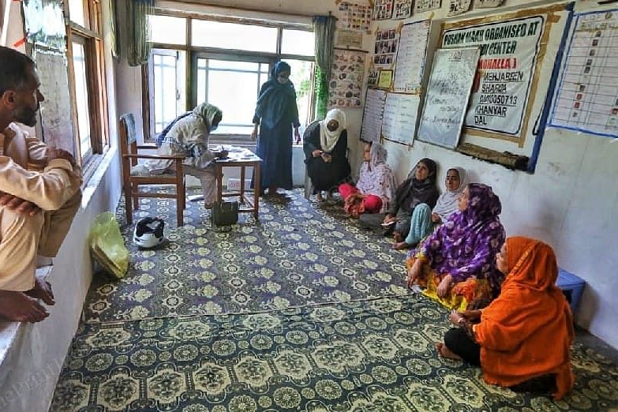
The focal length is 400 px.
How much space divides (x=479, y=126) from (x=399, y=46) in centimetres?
150

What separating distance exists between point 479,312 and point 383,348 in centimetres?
52

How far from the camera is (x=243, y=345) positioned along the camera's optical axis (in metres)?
2.05

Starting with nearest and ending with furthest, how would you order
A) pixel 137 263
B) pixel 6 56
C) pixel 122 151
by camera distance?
pixel 6 56 → pixel 137 263 → pixel 122 151

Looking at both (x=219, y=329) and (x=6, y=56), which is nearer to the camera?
(x=6, y=56)

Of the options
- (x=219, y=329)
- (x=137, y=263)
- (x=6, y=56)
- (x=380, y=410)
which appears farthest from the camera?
(x=137, y=263)

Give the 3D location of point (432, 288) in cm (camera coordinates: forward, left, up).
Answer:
(277, -83, -56)

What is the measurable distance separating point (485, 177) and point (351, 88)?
2.28 m

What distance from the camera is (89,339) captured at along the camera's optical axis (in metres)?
1.97

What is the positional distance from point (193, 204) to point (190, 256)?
1216 millimetres

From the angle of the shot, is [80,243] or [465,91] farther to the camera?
[465,91]

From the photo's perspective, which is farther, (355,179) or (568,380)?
(355,179)

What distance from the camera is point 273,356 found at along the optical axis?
6.51ft

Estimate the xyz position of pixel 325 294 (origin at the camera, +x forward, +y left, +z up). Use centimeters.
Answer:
(264, -11, -58)

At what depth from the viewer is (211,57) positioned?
14.7 ft

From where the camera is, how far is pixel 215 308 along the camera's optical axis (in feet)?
7.71

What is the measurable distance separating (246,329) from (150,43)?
3381 mm

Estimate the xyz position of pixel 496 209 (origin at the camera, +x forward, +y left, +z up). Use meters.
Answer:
(2.72, -1.24, -0.02)

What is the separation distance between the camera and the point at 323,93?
16.0 ft

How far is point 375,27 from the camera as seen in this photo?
4790mm

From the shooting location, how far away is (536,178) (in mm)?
2822

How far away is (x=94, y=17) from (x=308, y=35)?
7.71 feet

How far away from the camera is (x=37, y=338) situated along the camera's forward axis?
4.67 feet
